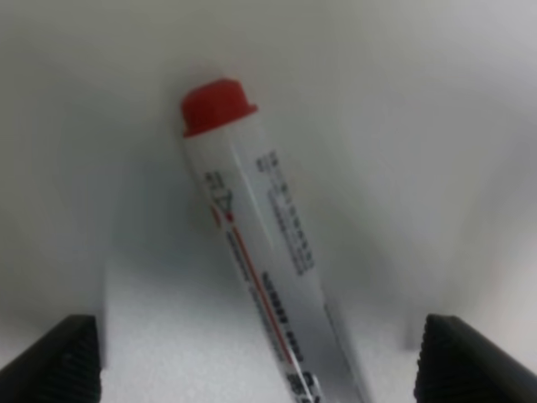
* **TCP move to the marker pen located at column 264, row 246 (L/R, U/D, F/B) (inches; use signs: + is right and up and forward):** 0, 1, 0
